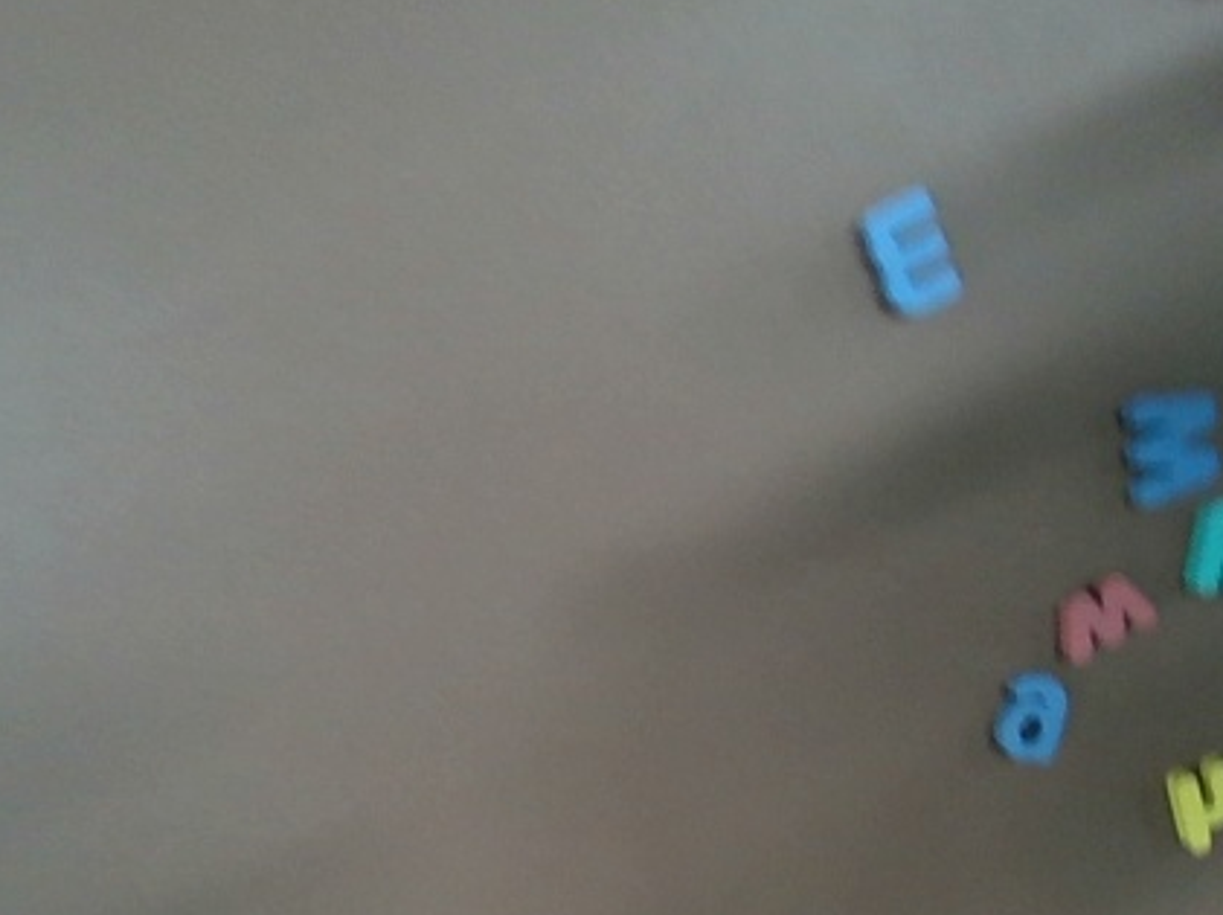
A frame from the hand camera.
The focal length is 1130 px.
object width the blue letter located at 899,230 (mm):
26
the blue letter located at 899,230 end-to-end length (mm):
40
